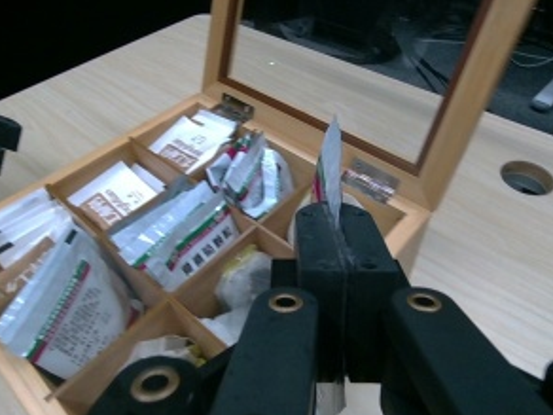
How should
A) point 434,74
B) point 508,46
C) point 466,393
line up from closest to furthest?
point 466,393, point 508,46, point 434,74

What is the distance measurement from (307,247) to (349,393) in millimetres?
210

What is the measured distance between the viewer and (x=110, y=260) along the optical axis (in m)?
0.263

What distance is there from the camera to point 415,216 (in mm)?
260

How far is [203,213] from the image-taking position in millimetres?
258

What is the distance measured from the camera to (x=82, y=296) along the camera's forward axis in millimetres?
235

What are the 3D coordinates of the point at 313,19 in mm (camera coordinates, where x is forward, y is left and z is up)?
(1752, -159, 802)

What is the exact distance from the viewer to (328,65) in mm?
551

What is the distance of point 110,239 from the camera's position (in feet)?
0.834

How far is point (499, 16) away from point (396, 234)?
13.1 cm

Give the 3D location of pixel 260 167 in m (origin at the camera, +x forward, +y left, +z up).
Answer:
(0.295, 0.011, 0.028)

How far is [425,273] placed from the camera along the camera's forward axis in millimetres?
318

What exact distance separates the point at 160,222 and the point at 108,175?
3.85 inches

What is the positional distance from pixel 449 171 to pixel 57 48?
3.316 feet

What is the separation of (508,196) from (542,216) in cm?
3.4

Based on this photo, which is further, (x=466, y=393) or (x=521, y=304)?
(x=521, y=304)

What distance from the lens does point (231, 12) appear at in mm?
331

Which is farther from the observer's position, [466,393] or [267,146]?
[267,146]

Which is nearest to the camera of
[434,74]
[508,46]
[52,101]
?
[508,46]

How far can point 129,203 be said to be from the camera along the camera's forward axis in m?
0.311

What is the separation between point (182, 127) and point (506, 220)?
29.1cm

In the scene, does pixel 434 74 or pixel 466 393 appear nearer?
pixel 466 393

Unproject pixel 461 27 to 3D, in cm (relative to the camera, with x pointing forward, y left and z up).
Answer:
(197.2, -90.6, 88.2)
